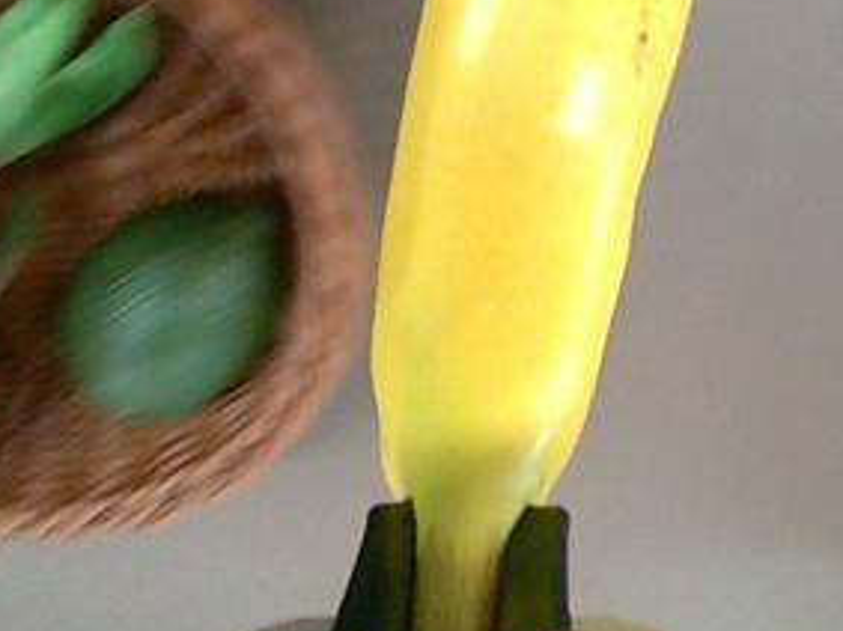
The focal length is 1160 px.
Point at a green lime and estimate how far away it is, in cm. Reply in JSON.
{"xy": [168, 314], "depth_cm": 36.7}
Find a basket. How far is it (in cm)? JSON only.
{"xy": [233, 114], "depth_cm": 40.0}
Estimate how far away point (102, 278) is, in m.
0.371
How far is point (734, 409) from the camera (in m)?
0.462
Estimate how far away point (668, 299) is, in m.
0.444
